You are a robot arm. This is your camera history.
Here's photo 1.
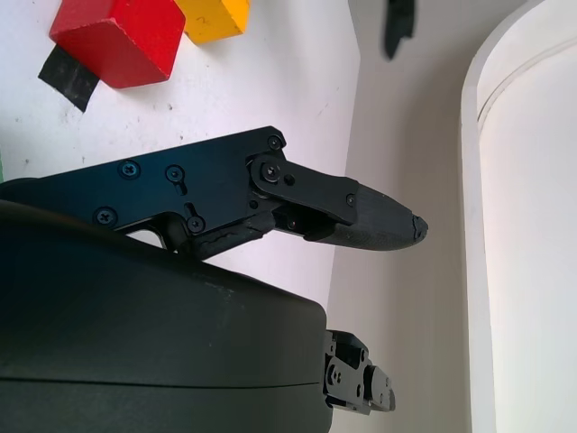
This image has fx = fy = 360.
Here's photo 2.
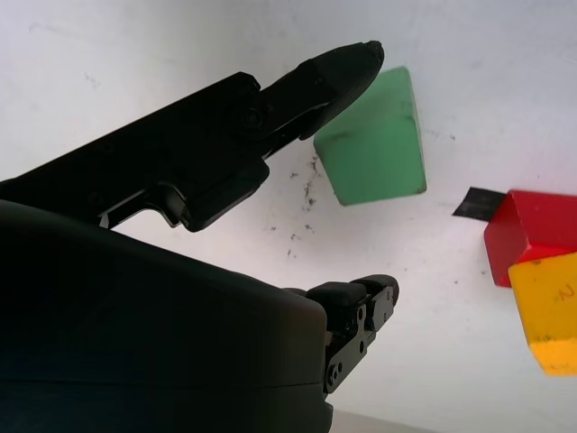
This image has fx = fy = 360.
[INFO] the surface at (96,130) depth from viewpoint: 9.9in
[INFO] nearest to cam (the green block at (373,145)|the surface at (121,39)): The green block at (373,145)
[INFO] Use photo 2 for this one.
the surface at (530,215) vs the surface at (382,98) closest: The surface at (382,98)
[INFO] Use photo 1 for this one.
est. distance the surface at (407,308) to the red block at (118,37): 26.6in
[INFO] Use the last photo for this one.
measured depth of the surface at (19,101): 9.6in
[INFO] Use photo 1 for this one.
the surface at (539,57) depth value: 42.0in
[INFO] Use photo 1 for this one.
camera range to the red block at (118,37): 7.3in
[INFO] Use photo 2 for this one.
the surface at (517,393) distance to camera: 18.1in
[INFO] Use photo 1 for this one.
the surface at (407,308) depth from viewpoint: 28.0in
